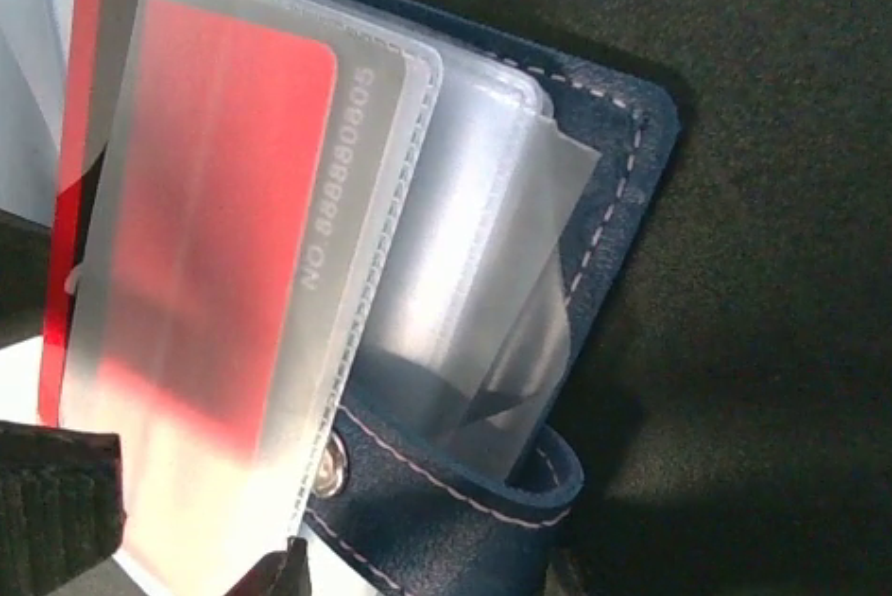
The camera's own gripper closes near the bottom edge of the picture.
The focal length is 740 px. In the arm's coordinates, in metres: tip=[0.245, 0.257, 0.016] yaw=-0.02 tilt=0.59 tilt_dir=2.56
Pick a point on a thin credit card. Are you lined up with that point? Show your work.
Thin credit card: pixel (214, 148)
Where the gripper would land: (427, 587)
Offset right in the picture: about -0.026 m
Offset up in the picture: about 0.055 m
Picture right, in the arm's axes = (cos(yaw), sin(yaw)) = (cos(-0.02), sin(-0.02)) = (1.000, -0.020)
Picture up, in the arm's axes = (-sin(yaw), cos(yaw)) = (0.020, 1.000)
Move = offset right * picture right + offset up * picture up = -0.026 * (1.000, -0.020) + 0.055 * (0.020, 1.000) = (-0.025, 0.056) m
New position = tip + move = (0.245, 0.257) + (-0.025, 0.056) = (0.220, 0.313) m
Distance to move = sqrt((-0.025)^2 + 0.056^2) = 0.061 m
Lined up (within 0.02 m)? 0.061 >= 0.02, so no
